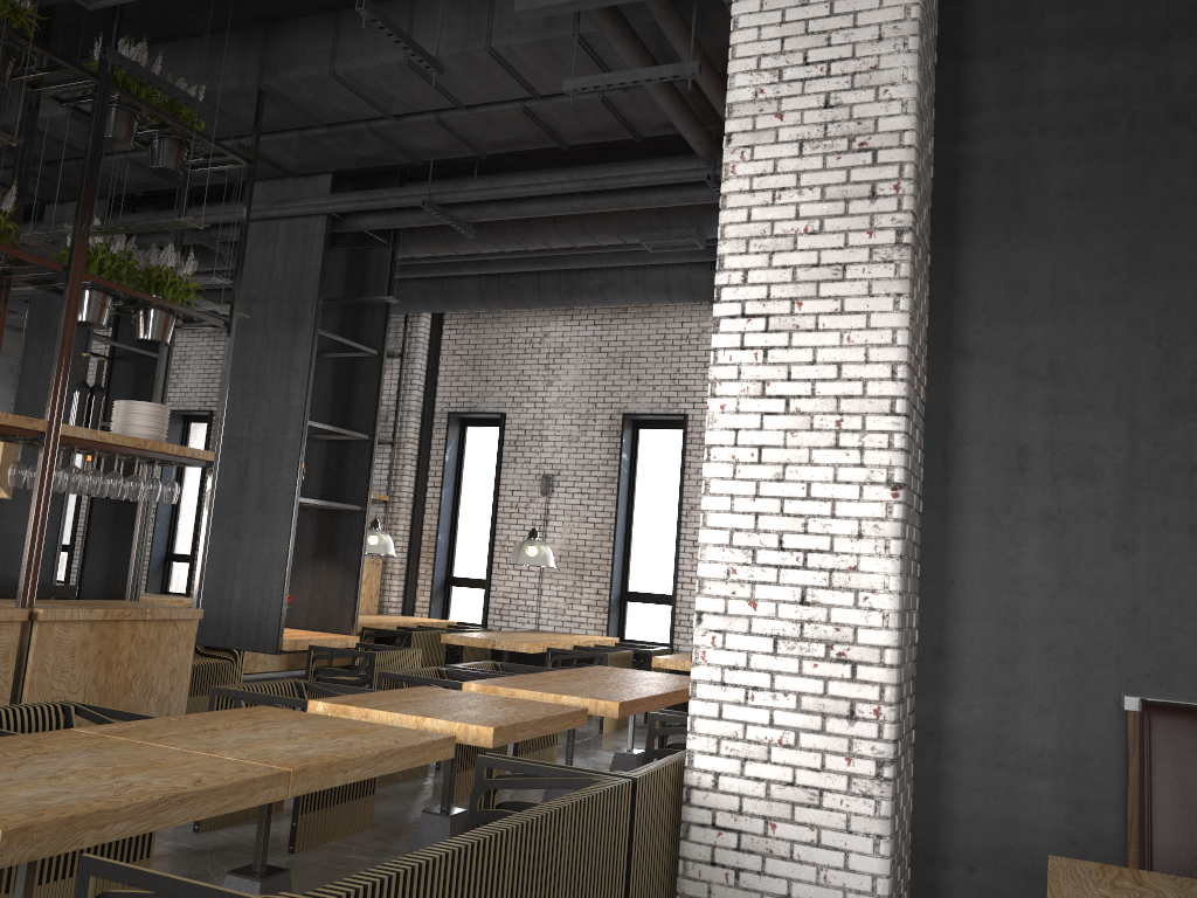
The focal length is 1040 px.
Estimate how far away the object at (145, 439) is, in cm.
649.2
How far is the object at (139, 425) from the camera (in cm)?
650.5
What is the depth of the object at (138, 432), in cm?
649.8
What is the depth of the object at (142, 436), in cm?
649.5
